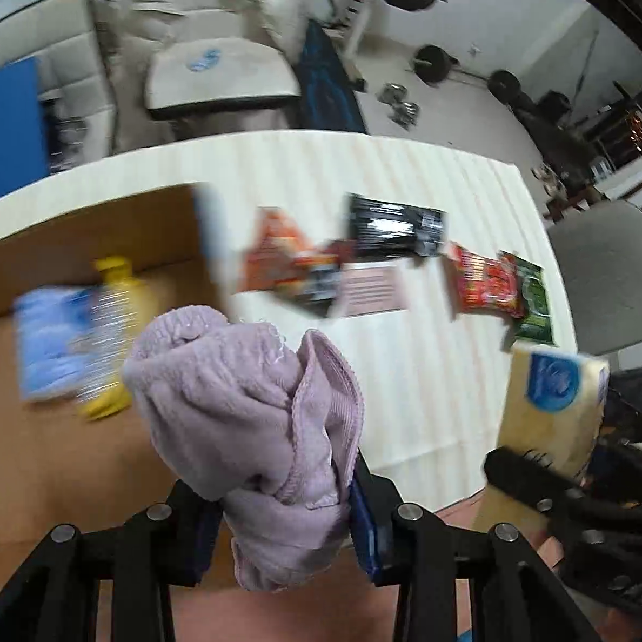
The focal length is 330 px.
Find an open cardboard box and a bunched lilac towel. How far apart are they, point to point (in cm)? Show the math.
Open cardboard box: at (9, 426), depth ≈ 24.4 cm
Bunched lilac towel: at (247, 405), depth ≈ 8.3 cm
Gap across the image ≈ 27.6 cm
Depth gap = 24.4 - 8.3 = 16.1 cm
Total distance = √(gap across the image² + depth gap²) = √(27.6² + 16.1²) = 32.0 cm
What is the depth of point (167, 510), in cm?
7.5
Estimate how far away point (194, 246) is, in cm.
26.8
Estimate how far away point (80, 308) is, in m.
0.253
